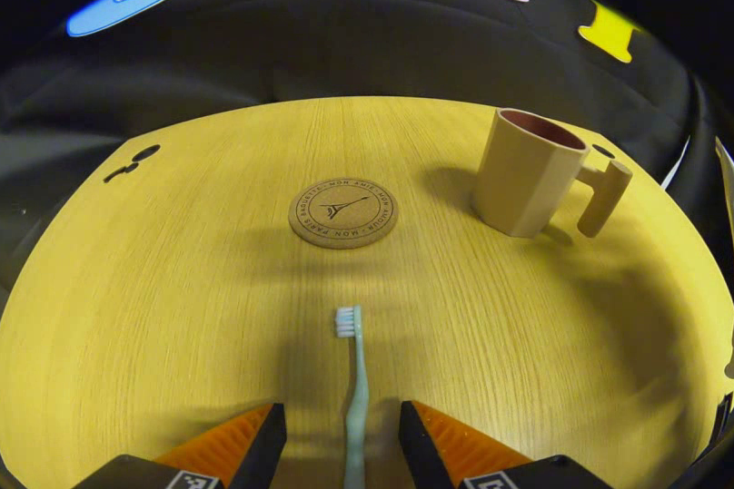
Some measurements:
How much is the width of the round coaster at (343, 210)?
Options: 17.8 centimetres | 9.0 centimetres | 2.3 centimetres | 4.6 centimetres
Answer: 9.0 centimetres
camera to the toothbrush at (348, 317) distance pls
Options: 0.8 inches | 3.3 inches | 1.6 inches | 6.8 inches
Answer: 6.8 inches
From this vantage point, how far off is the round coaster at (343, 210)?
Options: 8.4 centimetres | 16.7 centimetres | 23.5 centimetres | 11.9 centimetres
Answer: 23.5 centimetres
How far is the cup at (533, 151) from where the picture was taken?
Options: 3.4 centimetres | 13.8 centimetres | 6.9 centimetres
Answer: 13.8 centimetres
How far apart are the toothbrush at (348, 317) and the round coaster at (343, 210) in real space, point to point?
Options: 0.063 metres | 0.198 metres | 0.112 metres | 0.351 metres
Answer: 0.112 metres
